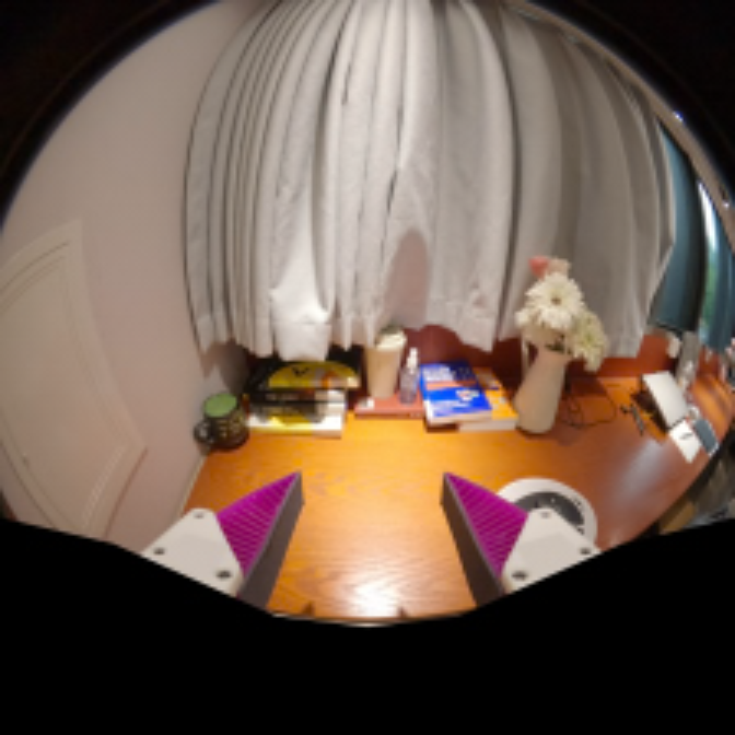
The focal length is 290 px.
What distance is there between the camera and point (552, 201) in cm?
44.2

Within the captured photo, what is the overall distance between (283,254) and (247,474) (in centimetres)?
41.7

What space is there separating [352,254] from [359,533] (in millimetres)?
461

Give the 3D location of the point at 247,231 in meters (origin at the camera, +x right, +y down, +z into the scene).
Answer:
(-0.204, -0.229, 0.417)

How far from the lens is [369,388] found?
2.245ft

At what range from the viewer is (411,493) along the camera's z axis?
1.569 ft

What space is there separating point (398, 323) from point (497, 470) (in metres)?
0.382

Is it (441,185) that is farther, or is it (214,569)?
(441,185)

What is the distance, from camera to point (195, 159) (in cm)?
33.9

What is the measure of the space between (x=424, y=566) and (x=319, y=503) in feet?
0.690

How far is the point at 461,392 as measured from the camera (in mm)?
649

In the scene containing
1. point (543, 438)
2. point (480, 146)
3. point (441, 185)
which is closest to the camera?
point (480, 146)

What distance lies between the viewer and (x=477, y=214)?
476 millimetres

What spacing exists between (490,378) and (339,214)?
1.831ft

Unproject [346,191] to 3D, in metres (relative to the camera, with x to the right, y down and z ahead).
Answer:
(-0.035, -0.281, 0.400)

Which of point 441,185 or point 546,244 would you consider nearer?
point 546,244

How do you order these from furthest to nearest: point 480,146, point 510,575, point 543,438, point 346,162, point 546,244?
point 543,438 > point 546,244 > point 480,146 > point 346,162 > point 510,575

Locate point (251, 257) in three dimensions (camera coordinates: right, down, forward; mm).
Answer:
(-200, -186, 436)

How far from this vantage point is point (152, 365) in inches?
14.62

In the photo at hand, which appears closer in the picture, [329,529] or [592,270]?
[329,529]

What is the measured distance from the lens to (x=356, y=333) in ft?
1.775

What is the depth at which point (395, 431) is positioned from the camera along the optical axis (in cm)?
61.8

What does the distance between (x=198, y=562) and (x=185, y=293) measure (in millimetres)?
526
